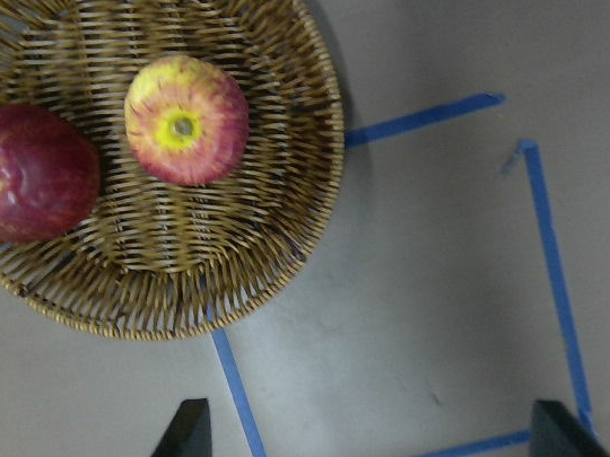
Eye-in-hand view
The apple at (186,121) sits 29.8 cm from the camera.
Straight-line distance, the apple at (186,121) to the spot at pixel (175,392): 20.9 cm.
Out of the spot at pixel (175,392) and the basket at (290,254), closest to the camera is the basket at (290,254).
